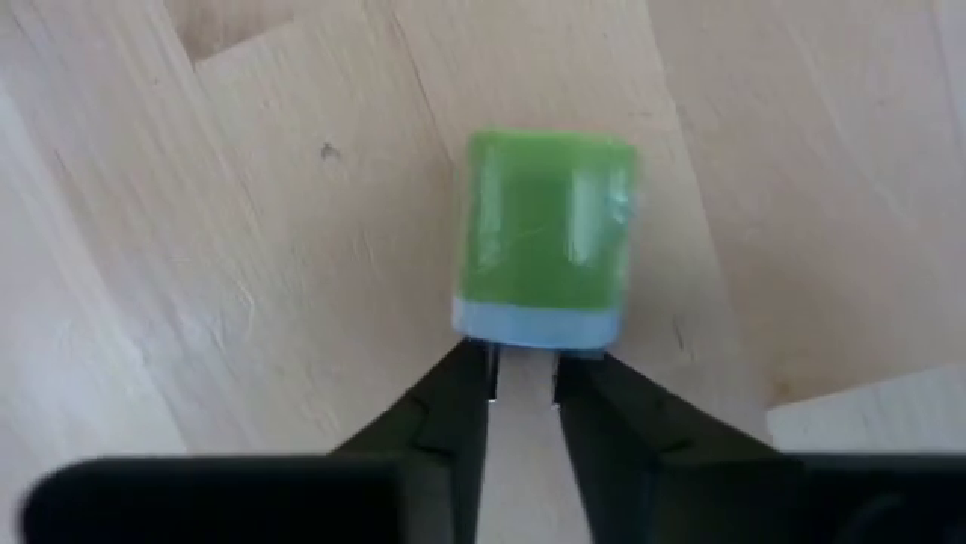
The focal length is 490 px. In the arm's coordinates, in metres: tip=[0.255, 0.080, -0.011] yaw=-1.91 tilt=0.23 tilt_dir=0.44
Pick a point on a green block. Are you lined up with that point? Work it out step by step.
Green block: pixel (551, 179)
Spot straight below the gripper: (528, 352)
Error right in the image ≈ 0.004 m
Error up in the image ≈ 0.039 m
Image right, in the arm's axes = (cos(yaw), sin(yaw)) = (cos(-1.91), sin(-1.91)) = (-0.333, -0.943)
Image up, in the arm's axes = (-sin(yaw), cos(yaw)) = (0.943, -0.333)
Move = error right × image right + error up × image up = 0.004 × (-0.333, -0.943) + 0.039 × (0.943, -0.333) = (0.035, -0.017) m
New position = tip + move = (0.255, 0.080) + (0.035, -0.017) = (0.290, 0.063) m
Distance to move = √(0.035² + (-0.017)²) = 0.039 m
Lined up (within 0.02 m)? 0.039 ≥ 0.02, so no
